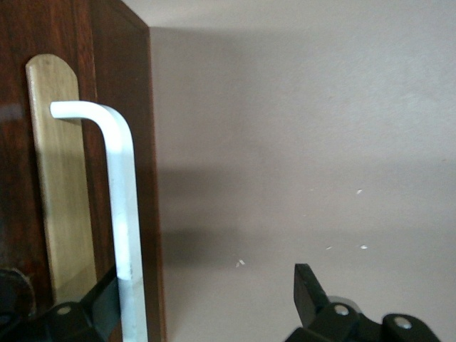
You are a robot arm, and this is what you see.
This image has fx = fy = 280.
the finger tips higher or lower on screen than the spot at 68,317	higher
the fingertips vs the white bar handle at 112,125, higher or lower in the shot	lower
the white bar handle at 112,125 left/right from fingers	4.3 centimeters left
